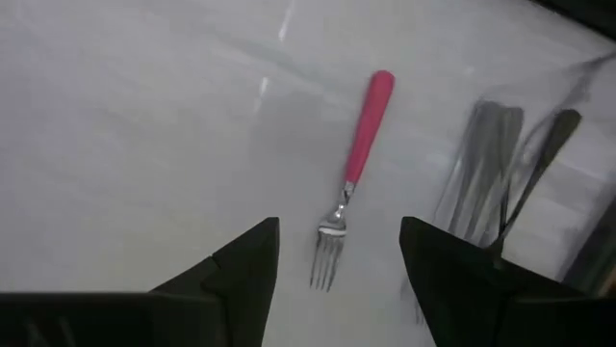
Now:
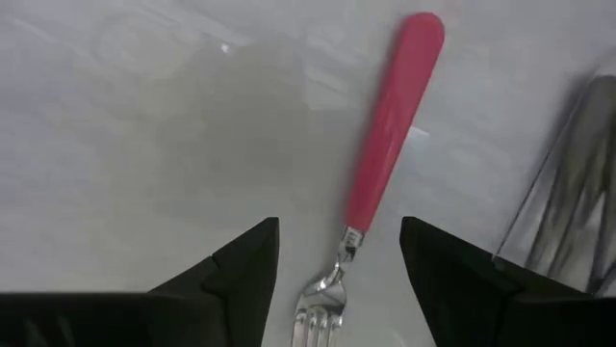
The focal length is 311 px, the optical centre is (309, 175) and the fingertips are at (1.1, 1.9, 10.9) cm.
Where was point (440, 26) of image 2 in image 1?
[393, 78]
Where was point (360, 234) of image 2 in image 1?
[353, 185]
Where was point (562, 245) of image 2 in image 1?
[474, 215]
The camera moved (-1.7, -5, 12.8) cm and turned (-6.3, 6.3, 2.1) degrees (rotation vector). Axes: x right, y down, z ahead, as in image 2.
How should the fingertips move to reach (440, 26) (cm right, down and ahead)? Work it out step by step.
Match in image 1: (393, 78)
Lens distortion: small
Corrected for the turn = (393, 78) rotated by (6.3, -6.3, -2.1) degrees = (356, 39)
Disparity in x = 356 - 440 = -84 px
Pixels from centre = 356 - 309 = 47 px
Depth = (focal length * move right - pixels from centre * move ahead) / disparity = (311 * (-1.7) - 47 * 12.8) / (-84) = (-528.7 - 601.6) / (-84) = -1130.3 / (-84) = 13.5 cm
Right of the camera = (x - centre x) * depth / focal length = (440 - 309) * 13.5 / 311 = 5.7 cm
Down from the camera = (y - centre y) * depth / focal length = (26 - 175) * 13.5 / 311 = -6.5 cm
Offset = (right, down, depth) - fingertips = (5.7, -6.5, 13.5) - (1.1, 1.9, 10.9) = (4.6, -8.4, 2.6) cm
Is that point where the fingertips would close? no
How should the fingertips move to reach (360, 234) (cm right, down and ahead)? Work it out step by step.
Match in image 1: (353, 185)
Lens distortion: small
Corrected for the turn = (353, 185) rotated by (6.3, -6.3, -2.1) degrees = (318, 150)
Disparity in y = 150 - 234 = -84 px
Pixels from centre = 150 - 175 = -25 px
Depth = (focal length * move down - pixels from centre * move ahead) / disparity = (311 * (-5) - (-25) * 12.8) / (-84) = (-1555 - (-320)) / (-84) = -1235 / (-84) = 14.7 cm
Right of the camera = (x - centre x) * depth / focal length = (360 - 309) * 14.7 / 311 = 2.4 cm
Down from the camera = (y - centre y) * depth / focal length = (234 - 175) * 14.7 / 311 = 2.8 cm
Offset = (right, down, depth) - fingertips = (2.4, 2.8, 14.7) - (1.1, 1.9, 10.9) = (1.3, 0.9, 3.8) cm
Is that point where the fingertips would close? no
